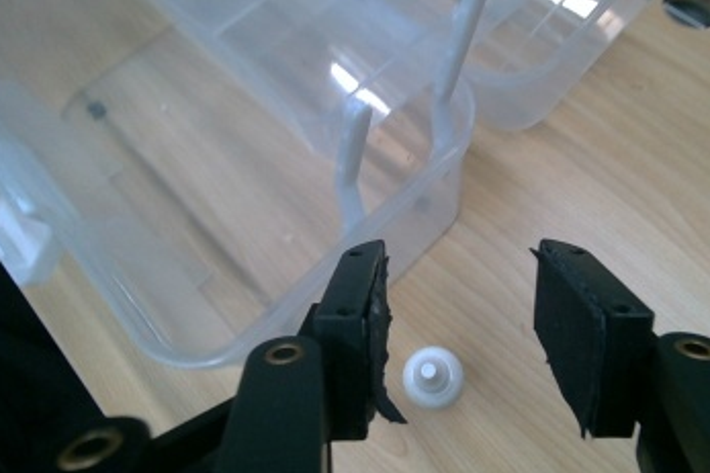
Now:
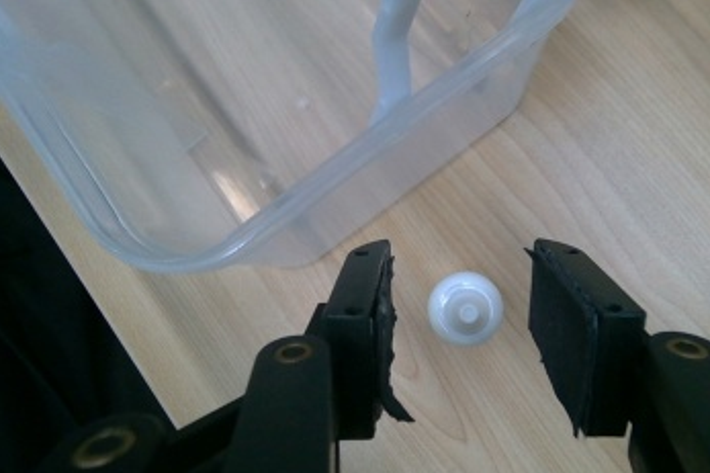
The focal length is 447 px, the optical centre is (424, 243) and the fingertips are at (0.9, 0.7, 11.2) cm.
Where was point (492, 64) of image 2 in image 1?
[425, 184]
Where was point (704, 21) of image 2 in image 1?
[583, 139]
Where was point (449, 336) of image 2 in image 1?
[422, 399]
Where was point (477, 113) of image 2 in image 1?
[425, 226]
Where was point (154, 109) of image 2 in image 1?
[169, 258]
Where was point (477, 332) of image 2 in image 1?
[444, 391]
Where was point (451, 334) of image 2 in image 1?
[424, 397]
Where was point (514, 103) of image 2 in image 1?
[453, 215]
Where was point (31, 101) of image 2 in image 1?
[96, 259]
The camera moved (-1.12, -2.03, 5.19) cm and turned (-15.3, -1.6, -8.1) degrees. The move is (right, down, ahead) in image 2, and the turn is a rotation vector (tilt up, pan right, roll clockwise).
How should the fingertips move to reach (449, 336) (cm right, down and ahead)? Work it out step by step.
Same point in image 1: (422, 399)
Lens distortion: small
Corrected for the turn = (422, 399) rotated by (15.3, 1.6, 8.1) degrees = (422, 273)
Parallax in y = 273 − 336 = -63 px
Pixels from centre = 273 − 243 = 30 px
Depth = (focal length × move down − pixels from centre × move ahead) ÷ parallax = (447 × (-2.03) − 30 × 5.19) ÷ (-63) = (-907.41 − 155.7) ÷ (-63) = -1063.11 ÷ (-63) = 16.9 cm
Right of the camera = (x − centre x) × depth ÷ focal length = (449 − 424) × 16.9 ÷ 447 = 0.9 cm
Down from the camera = (y − centre y) × depth ÷ focal length = (336 − 243) × 16.9 ÷ 447 = 3.5 cm
From the fingertips = (right, down, depth) − fingertips = (0.9, 3.5, 16.9) − (0.9, 0.7, 11.2) = (0.0, 2.8, 5.7) cm
Would closing now pinch that exact spot? no
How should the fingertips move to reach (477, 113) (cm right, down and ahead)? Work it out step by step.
Same point in image 1: (425, 226)
Lens distortion: small
Corrected for the turn = (425, 226) rotated by (15.3, 1.6, 8.1) degrees = (449, 104)
Parallax in x = 449 − 477 = -28 px
Pixels from centre = 449 − 424 = 25 px
Depth = (focal length × move right − pixels from centre × move ahead) ÷ parallax = (447 × (-1.12) − 25 × 5.19) ÷ (-28) = (-500.64 − 129.75) ÷ (-28) = -630.39 ÷ (-28) = 22.5 cm
Right of the camera = (x − centre x) × depth ÷ focal length = (477 − 424) × 22.5 ÷ 447 = 2.7 cm
Down from the camera = (y − centre y) × depth ÷ focal length = (113 − 243) × 22.5 ÷ 447 = -6.5 cm
From the fingertips = (right, down, depth) − fingertips = (2.7, -6.5, 22.5) − (0.9, 0.7, 11.2) = (1.8, -7.2, 11.3) cm
Would closing now pinch that exact spot? no
